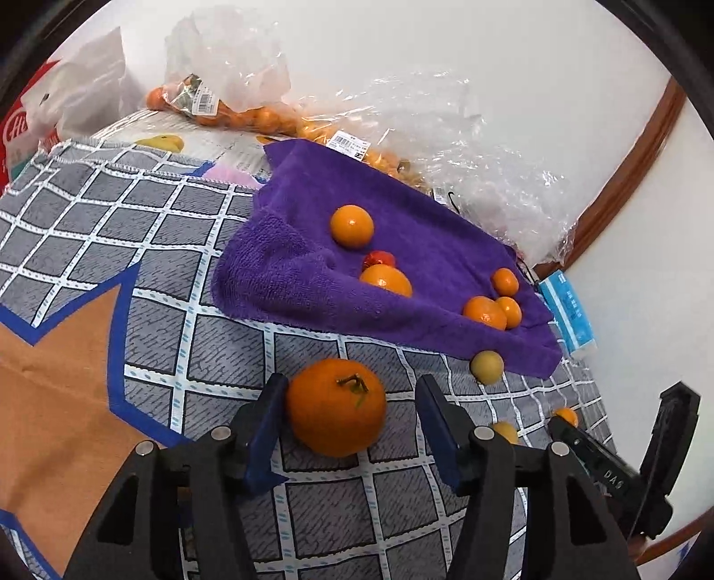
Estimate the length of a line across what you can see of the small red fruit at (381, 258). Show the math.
True size ≈ 2.3 cm
Endpoints: (363, 261), (394, 257)
Size in pixels = √((394 - 363)² + (261 - 257)²) = 31 px
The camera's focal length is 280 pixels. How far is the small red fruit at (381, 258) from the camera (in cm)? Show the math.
Depth = focal length × true size / size in pixels = 280 × 2.3 / 31 = 20.8 cm
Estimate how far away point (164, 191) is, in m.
0.156
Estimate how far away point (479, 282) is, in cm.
30.4
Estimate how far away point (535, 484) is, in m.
0.056
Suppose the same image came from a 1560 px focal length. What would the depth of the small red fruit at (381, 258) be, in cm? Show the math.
Depth = focal length × true size / size in pixels = 1560 × 2.3 / 31 = 115.7 cm
